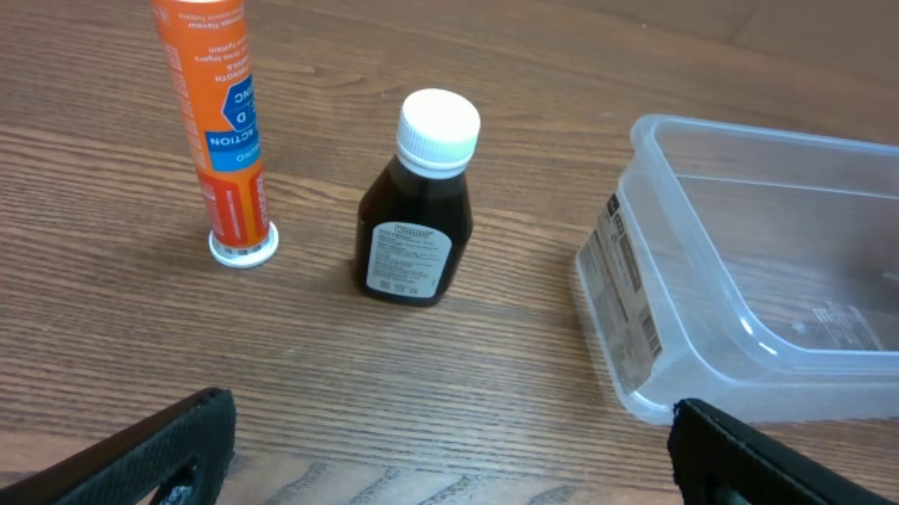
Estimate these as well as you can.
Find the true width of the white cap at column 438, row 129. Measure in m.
Approx. 0.027 m

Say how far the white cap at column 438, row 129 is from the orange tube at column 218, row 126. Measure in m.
Approx. 0.083 m

